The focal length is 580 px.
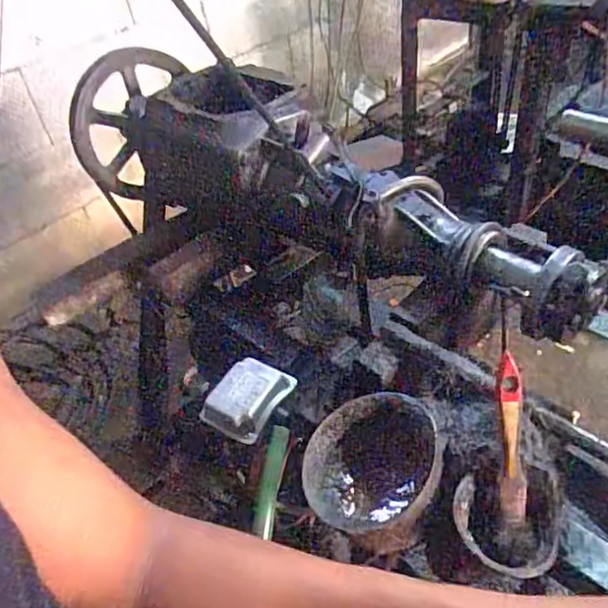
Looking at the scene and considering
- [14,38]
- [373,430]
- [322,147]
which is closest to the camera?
[373,430]

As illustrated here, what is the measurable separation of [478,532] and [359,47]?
241.3 cm

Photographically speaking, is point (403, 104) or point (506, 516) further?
point (403, 104)

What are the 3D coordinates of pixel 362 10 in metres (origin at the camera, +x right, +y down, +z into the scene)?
(0.241, -1.201, 2.392)

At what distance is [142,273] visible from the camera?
2.727ft

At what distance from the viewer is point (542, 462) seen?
46.9 centimetres

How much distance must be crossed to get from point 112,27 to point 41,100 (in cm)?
28.3

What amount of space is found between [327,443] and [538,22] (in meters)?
1.36

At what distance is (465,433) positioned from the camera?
0.50 meters

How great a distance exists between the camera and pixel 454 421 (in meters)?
0.51

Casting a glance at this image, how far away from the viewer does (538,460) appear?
18.51 inches

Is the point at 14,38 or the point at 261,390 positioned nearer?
the point at 261,390

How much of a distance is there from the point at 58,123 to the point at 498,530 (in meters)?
1.59

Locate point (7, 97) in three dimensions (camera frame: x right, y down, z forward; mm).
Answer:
(-787, -546, 1579)

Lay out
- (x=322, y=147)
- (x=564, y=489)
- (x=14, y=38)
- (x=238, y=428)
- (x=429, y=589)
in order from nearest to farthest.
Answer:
(x=429, y=589) → (x=564, y=489) → (x=238, y=428) → (x=322, y=147) → (x=14, y=38)

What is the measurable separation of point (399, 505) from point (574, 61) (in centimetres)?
145.8

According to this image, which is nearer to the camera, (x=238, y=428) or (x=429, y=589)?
(x=429, y=589)

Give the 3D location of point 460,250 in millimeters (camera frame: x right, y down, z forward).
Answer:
(161, -55, 590)

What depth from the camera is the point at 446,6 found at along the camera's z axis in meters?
1.64

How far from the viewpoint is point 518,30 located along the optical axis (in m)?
1.53

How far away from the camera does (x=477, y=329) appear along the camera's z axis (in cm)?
68.0

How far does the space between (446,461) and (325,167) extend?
1.182 feet

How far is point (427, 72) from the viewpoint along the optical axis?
2.60m
